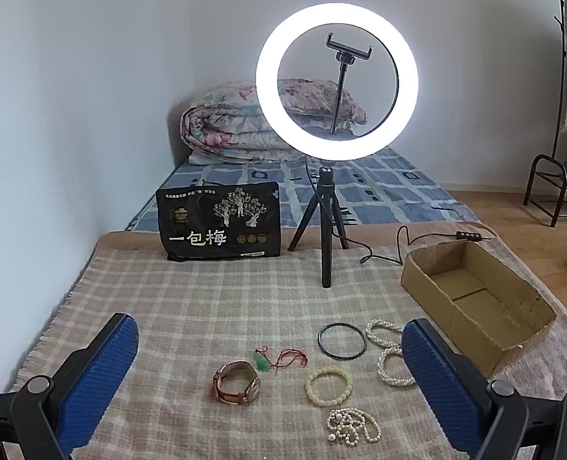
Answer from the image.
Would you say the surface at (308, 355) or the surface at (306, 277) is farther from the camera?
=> the surface at (306, 277)
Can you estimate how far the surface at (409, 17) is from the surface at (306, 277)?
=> 1656 millimeters
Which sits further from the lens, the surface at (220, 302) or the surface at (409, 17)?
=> the surface at (409, 17)
